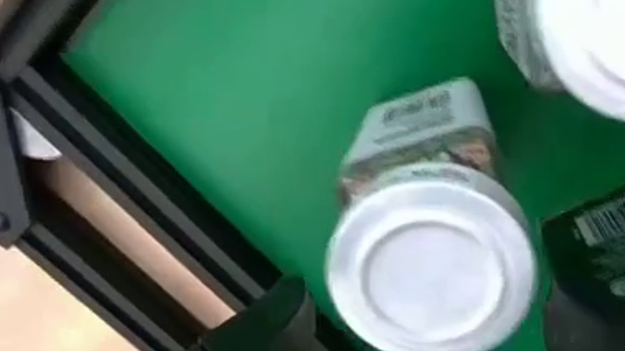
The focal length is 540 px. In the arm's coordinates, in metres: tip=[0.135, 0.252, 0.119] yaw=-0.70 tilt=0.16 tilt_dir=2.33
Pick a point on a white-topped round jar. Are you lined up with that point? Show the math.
White-topped round jar: at (427, 262)
Where the gripper would land: (433, 263)
Gap right in the image: about -0.001 m
Gap up in the image: about -0.001 m
Image right, in the arm's axes = (cos(yaw), sin(yaw)) = (cos(-0.70), sin(-0.70)) = (0.765, -0.644)
Image up, in the arm's axes = (-sin(yaw), cos(yaw)) = (0.644, 0.765)
Move = gap right * image right + gap up * image up = -0.001 * (0.765, -0.644) + (-0.001) * (0.644, 0.765) = (-0.001, 0.000) m
Target = tip + move = (0.135, 0.252) + (-0.001, 0.000) = (0.134, 0.252) m
Distance to move = sqrt((-0.001)^2 + 0.000^2) = 0.001 m
Lined up (within 0.02 m)? 0.001 < 0.02, so yes
